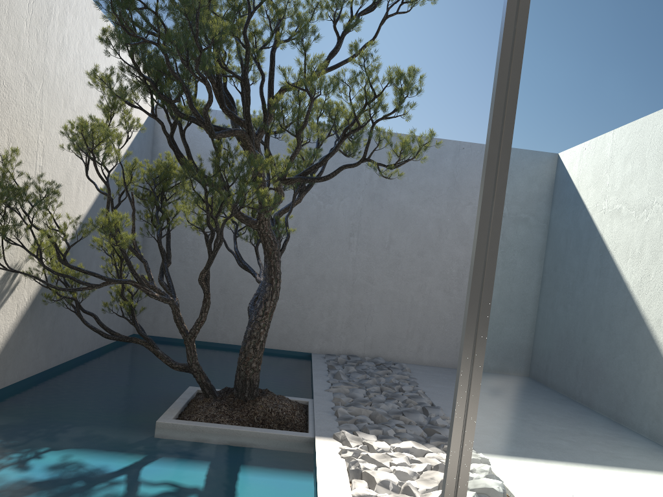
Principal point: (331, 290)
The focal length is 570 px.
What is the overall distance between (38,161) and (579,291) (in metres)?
4.02

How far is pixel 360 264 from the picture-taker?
6.93 metres

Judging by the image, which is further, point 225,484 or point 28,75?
point 28,75

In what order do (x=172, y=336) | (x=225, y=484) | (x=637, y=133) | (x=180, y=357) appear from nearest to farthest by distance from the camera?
(x=637, y=133)
(x=225, y=484)
(x=180, y=357)
(x=172, y=336)

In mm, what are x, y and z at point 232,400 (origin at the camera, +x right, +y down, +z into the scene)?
(-679, 758, 3937)

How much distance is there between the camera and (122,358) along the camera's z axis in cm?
557

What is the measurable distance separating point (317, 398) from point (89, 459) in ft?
6.74

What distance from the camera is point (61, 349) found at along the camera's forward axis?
15.8 feet

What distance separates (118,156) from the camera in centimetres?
355

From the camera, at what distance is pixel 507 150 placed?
3.42ft

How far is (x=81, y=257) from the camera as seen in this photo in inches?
198

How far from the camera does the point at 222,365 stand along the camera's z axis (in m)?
5.79

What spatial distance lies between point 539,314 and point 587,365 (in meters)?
0.14

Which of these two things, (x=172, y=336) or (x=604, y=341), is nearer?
(x=604, y=341)

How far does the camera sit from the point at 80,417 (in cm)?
364

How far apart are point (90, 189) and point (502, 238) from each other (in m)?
4.73

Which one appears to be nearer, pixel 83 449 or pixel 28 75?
pixel 83 449

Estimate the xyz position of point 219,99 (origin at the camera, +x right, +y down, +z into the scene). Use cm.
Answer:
(-69, -116, 351)

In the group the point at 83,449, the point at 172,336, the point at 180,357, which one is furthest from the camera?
the point at 172,336

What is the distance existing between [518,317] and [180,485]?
221cm

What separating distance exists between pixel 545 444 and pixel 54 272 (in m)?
2.95

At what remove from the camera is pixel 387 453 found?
340 centimetres

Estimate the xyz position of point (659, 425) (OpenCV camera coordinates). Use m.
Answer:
(0.63, 0.26, 1.09)
